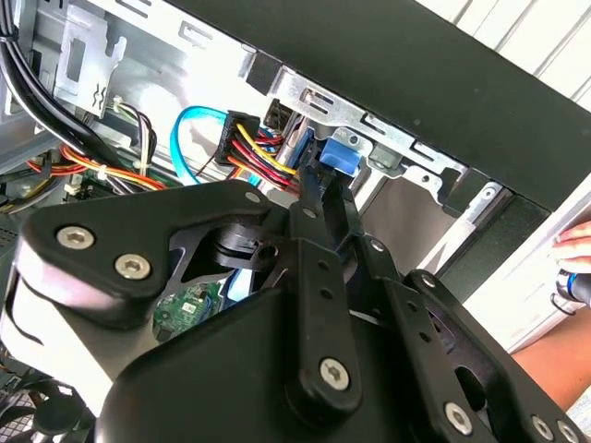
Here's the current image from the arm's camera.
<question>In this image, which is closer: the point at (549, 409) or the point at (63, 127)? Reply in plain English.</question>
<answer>Of the point at (63, 127) and the point at (549, 409), the one nearer the lens is the point at (549, 409).</answer>
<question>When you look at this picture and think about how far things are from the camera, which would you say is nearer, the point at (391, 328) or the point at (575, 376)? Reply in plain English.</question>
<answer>Measured from the camera, the closer of the point at (391, 328) and the point at (575, 376) is the point at (391, 328).</answer>
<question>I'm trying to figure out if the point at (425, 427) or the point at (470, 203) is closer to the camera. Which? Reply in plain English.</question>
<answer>Between the point at (425, 427) and the point at (470, 203), the lens is nearest to the point at (425, 427).</answer>
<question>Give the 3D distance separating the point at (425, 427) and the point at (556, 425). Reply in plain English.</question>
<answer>The real-world distance between the point at (425, 427) and the point at (556, 425) is approximately 3.8 cm.</answer>
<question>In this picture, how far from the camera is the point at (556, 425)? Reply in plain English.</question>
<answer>The depth of the point at (556, 425) is 8.0 cm.</answer>
